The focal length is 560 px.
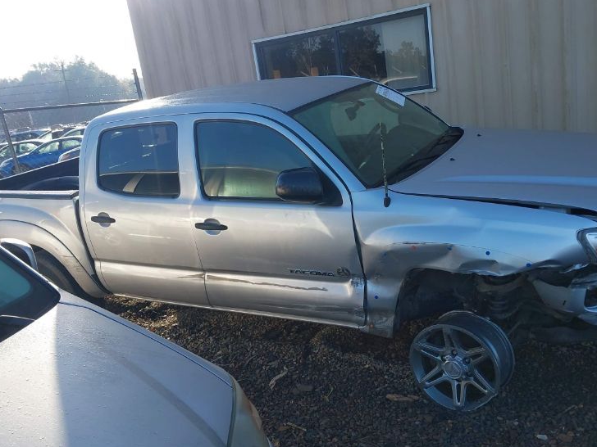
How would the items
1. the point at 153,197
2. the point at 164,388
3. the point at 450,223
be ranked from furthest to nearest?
the point at 153,197 → the point at 450,223 → the point at 164,388

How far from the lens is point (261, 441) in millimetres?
2114

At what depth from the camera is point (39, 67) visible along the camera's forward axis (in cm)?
5532

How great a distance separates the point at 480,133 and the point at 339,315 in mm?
1875

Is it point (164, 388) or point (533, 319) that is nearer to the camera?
point (164, 388)

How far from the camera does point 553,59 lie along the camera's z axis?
6011 millimetres

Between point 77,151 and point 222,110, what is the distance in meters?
8.70

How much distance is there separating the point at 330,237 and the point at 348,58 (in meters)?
4.69

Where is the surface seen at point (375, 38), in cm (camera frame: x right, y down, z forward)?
(99, -238, 713)

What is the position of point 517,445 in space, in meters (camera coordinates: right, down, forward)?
(1.14, 1.16, 2.85)

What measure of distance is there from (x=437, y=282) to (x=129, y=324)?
1.78 m

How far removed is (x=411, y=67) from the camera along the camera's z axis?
7.02 m

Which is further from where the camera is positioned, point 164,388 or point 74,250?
point 74,250

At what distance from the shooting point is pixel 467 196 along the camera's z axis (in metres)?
2.98

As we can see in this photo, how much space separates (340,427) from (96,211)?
8.07 feet

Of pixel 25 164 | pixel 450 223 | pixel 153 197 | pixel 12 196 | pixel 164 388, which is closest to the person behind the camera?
pixel 164 388

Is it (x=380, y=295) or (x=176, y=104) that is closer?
(x=380, y=295)

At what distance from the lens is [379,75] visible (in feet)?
23.9

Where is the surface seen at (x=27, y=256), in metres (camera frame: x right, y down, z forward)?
(-1.48, 0.18, 3.07)

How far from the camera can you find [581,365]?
3.35 m

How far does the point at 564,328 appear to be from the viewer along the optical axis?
10.1 feet

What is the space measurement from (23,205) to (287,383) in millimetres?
2739

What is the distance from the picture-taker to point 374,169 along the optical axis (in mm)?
3475
